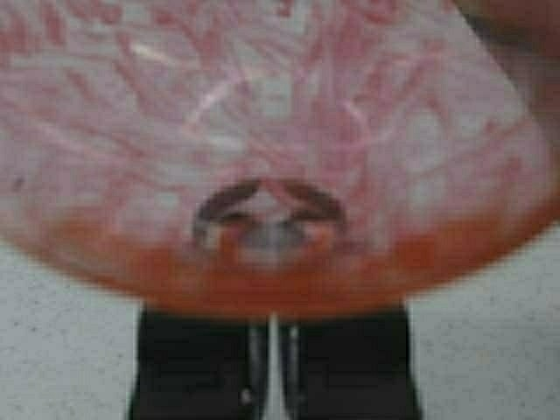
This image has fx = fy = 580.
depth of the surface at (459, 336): 20.1 cm
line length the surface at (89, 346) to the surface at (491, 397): 12.9 cm
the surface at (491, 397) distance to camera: 18.1 cm
